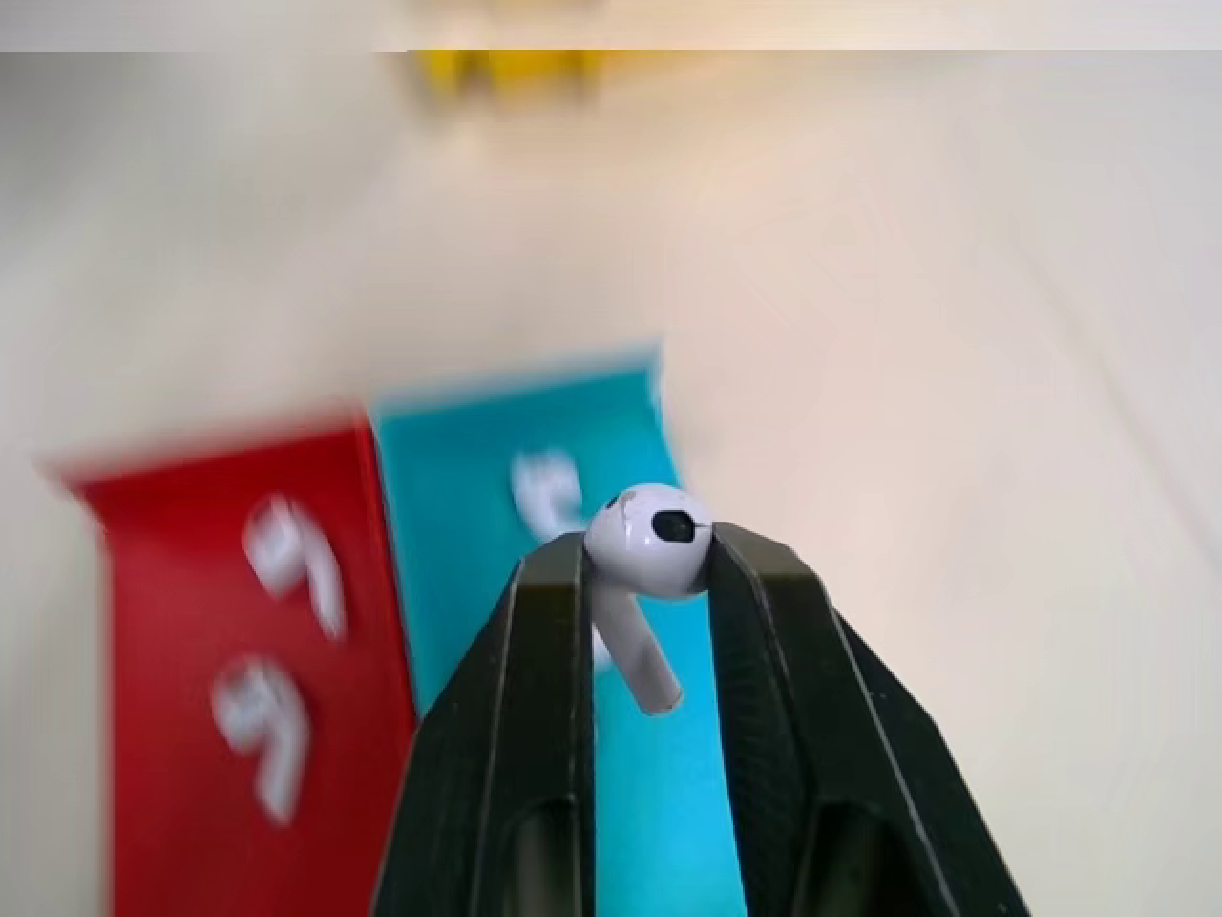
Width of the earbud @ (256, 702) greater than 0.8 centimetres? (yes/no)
Yes.
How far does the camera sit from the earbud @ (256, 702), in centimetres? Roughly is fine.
Roughly 19 centimetres.
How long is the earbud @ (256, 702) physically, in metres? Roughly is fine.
Roughly 0.03 metres.
